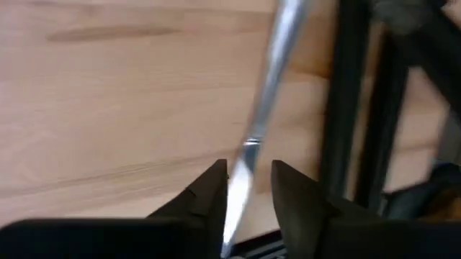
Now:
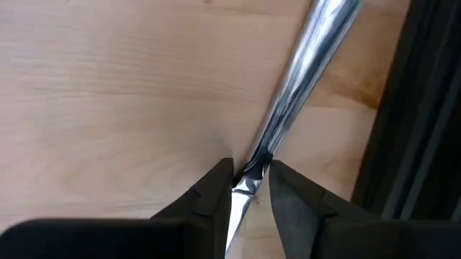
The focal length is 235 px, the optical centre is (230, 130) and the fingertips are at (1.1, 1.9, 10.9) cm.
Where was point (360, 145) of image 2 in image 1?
[322, 103]
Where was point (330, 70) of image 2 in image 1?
[293, 59]
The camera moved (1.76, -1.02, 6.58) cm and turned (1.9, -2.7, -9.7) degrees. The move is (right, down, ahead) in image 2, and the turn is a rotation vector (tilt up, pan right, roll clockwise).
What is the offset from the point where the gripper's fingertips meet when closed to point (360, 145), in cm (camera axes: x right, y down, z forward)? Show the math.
In image 1: (322, 103)
Lens distortion: small
Without the rotation = (322, 103) rotated by (-1.9, 2.7, 9.7) degrees = (337, 127)
Disparity in x = 337 − 360 = -23 px
Pixels from centre = 337 − 230 = 107 px
Depth = (focal length × move right − pixels from centre × move ahead) / disparity = (235 × 1.76 − 107 × 6.58) / (-23) = (413.6 − 704.06) / (-23) = -290.46 / (-23) = 12.6 cm
Right of the camera = (x − centre x) × depth / focal length = (360 − 230) × 12.6 / 235 = 7.0 cm
Down from the camera = (y − centre y) × depth / focal length = (145 − 130) × 12.6 / 235 = 0.8 cm
Offset = (right, down, depth) − fingertips = (7.0, 0.8, 12.6) − (1.1, 1.9, 10.9) = (5.9, -1.1, 1.7) cm
Is that point where the fingertips would close? no
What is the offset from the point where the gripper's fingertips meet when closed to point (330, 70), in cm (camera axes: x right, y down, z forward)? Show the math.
In image 1: (293, 59)
Lens distortion: small
Without the rotation = (293, 59) rotated by (-1.9, 2.7, 9.7) degrees = (315, 79)
Disparity in x = 315 − 330 = -15 px
Pixels from centre = 315 − 230 = 85 px
Depth = (focal length × move right − pixels from centre × move ahead) / disparity = (235 × 1.76 − 85 × 6.58) / (-15) = (413.6 − 559.3) / (-15) = -145.7 / (-15) = 9.7 cm
Right of the camera = (x − centre x) × depth / focal length = (330 − 230) × 9.7 / 235 = 4.1 cm
Down from the camera = (y − centre y) × depth / focal length = (70 − 130) × 9.7 / 235 = -2.5 cm
Offset = (right, down, depth) − fingertips = (4.1, -2.5, 9.7) − (1.1, 1.9, 10.9) = (3.0, -4.4, -1.2) cm
Is that point where the fingertips would close? no
